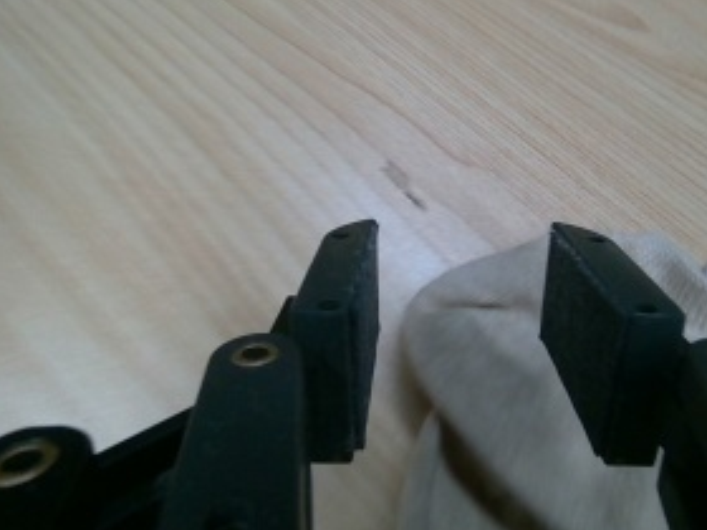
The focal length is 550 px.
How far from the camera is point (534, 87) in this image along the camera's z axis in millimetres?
173

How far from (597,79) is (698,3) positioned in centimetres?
6.4

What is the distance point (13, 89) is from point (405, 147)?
0.384 ft

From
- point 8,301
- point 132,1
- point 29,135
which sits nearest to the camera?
point 8,301

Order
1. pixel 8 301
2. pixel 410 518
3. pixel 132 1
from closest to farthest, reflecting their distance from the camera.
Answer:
1. pixel 410 518
2. pixel 8 301
3. pixel 132 1

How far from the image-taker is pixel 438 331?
0.409ft

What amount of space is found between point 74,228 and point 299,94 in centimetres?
7.3

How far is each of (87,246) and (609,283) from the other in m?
0.129

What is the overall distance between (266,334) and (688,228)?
0.133 m

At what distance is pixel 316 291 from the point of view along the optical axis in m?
0.079

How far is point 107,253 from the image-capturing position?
0.149 m

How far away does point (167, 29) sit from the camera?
0.184 meters

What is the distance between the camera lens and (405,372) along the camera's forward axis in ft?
0.420

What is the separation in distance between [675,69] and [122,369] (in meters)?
0.194

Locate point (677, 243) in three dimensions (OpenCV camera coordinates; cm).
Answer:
(9.3, -0.6, 14.7)

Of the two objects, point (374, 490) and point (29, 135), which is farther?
point (29, 135)

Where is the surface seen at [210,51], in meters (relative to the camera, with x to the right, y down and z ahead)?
(-0.045, -0.068, 0.180)

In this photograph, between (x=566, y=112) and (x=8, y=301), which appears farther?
(x=566, y=112)

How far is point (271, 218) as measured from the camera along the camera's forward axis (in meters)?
0.153

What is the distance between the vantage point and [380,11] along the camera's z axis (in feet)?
0.617

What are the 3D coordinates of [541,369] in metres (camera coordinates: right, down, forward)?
(0.040, 0.022, 0.114)

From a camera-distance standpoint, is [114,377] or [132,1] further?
[132,1]

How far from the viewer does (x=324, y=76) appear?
17.5 centimetres
